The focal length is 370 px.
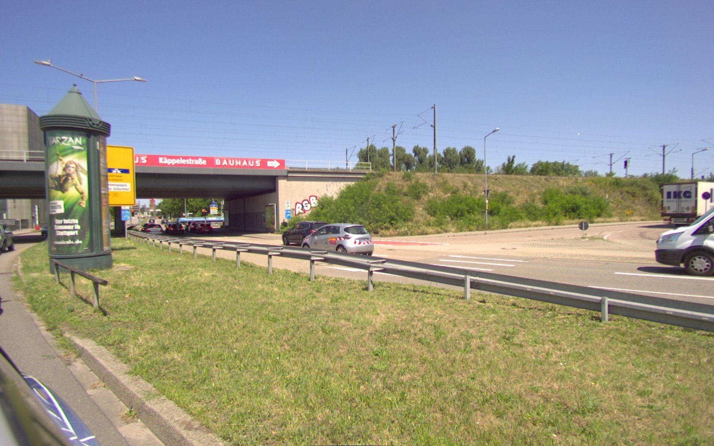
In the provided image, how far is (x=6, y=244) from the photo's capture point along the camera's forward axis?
871 inches

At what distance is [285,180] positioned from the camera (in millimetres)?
39819

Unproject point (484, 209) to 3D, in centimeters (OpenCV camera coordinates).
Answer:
(1389, -125, 3880)

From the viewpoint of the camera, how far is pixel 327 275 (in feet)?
34.4

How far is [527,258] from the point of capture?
50.8 feet

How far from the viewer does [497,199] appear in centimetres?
4169

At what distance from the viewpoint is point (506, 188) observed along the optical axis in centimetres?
4704

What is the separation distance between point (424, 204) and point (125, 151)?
27.2 meters

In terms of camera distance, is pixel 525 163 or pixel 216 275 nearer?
pixel 216 275

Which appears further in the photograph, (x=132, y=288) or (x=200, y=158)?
(x=200, y=158)

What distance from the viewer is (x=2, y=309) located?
6777 millimetres

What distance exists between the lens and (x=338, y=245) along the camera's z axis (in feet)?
52.6

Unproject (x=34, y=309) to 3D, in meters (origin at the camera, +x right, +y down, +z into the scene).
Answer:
(-5.60, 1.50, 6.56)

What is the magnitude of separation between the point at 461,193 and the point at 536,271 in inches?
1225

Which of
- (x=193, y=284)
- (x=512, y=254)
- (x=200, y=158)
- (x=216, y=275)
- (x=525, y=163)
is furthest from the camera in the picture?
(x=525, y=163)

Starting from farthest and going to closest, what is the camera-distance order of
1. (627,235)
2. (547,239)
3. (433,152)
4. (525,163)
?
(525,163) > (433,152) > (627,235) > (547,239)

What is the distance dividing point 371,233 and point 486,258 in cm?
501

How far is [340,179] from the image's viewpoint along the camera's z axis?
138 feet

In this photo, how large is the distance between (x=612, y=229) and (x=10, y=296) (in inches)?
1540

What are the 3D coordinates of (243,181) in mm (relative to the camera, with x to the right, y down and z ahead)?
(-11648, -4195, 40107)

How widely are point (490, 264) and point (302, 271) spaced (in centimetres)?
688

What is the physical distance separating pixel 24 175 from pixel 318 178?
26760 mm

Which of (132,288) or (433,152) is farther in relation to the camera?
(433,152)
